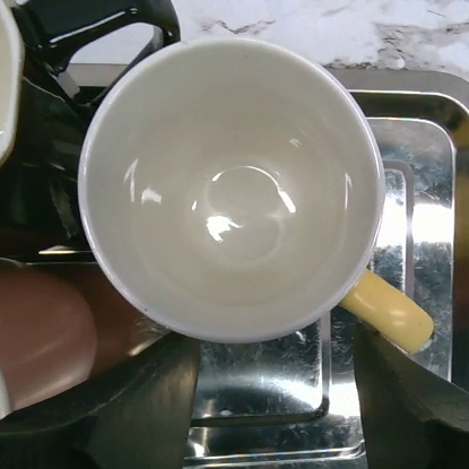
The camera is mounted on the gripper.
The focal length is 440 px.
required lateral move for the handle near (x=409, y=324) ... right
the mug near (x=233, y=185) left or right of hand ... left
the mug near (x=233, y=185) depth (meters) ... 0.148
